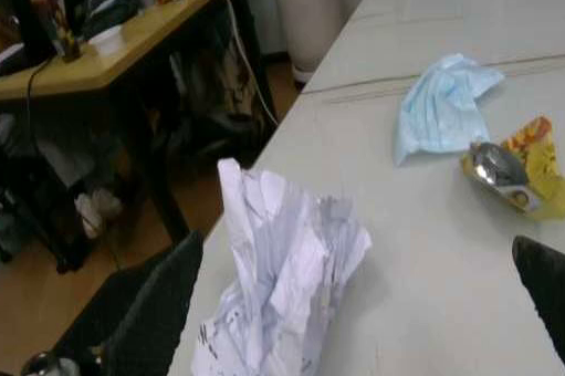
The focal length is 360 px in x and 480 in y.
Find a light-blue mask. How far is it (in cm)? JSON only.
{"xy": [440, 121], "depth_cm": 37.3}
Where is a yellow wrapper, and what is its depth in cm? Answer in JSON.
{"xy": [544, 198], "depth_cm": 24.1}
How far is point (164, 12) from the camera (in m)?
1.284
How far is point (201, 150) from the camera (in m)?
1.877
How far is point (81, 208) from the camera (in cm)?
167.0
